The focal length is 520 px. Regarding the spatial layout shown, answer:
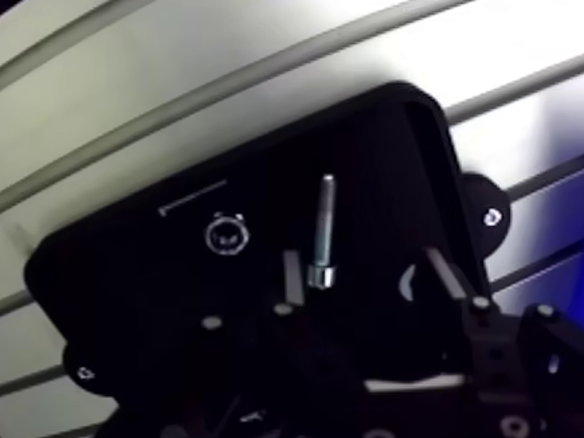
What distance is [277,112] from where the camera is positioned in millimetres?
212

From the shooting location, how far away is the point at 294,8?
0.193m

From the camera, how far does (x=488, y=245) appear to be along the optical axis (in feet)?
0.768

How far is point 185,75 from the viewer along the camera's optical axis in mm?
201

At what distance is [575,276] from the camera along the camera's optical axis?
10.34 inches

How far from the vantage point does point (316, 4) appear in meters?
0.193

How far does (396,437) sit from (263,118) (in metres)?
0.154

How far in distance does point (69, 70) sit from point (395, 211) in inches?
6.02

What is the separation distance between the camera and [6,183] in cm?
21.4

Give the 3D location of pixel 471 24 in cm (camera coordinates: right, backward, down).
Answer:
(7.7, -20.0, -8.3)

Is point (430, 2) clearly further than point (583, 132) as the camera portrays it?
No

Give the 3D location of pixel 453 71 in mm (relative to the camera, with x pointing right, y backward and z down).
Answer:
(70, -208, -63)

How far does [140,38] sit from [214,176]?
2.56 inches

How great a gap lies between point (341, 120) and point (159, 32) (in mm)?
81

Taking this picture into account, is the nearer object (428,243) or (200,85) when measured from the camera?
(200,85)

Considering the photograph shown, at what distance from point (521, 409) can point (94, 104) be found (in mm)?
192

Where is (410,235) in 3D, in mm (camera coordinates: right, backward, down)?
(54, -230, 8)

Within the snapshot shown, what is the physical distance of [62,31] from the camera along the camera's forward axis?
19.3cm

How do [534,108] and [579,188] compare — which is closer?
[534,108]

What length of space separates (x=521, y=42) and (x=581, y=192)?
0.089 metres

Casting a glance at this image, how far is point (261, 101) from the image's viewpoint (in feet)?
0.685
